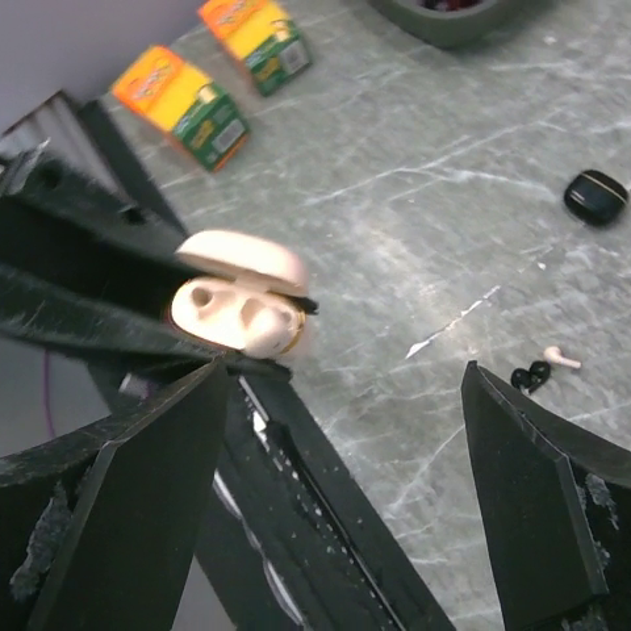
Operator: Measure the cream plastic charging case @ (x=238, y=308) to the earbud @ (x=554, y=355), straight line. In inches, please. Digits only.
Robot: 12.9
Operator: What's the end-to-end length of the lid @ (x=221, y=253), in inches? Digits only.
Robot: 1.9
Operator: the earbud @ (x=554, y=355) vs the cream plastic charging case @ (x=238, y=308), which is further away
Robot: earbud
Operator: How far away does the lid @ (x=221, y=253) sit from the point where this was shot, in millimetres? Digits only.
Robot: 188
